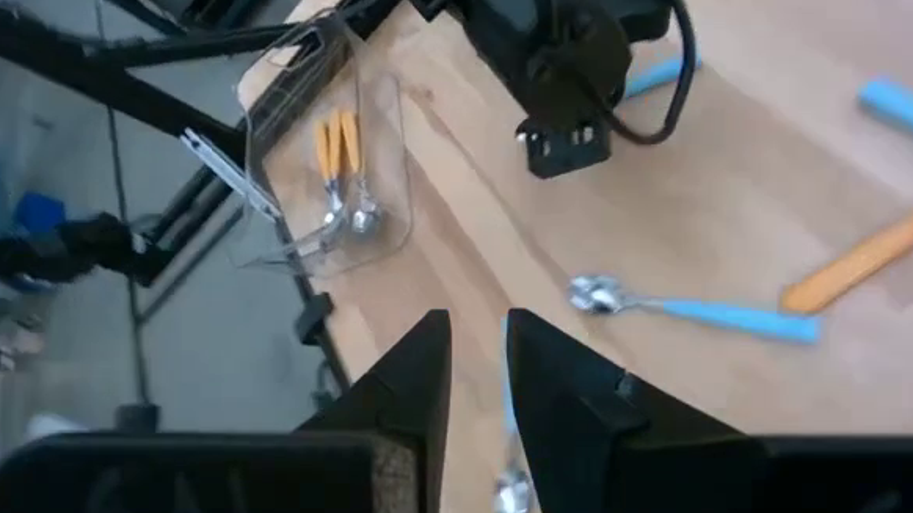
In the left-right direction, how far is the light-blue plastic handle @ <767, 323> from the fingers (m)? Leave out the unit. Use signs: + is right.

0.203

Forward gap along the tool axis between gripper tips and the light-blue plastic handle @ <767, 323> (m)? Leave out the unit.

0.182

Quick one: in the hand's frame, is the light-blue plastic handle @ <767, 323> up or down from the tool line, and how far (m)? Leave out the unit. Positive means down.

0.103

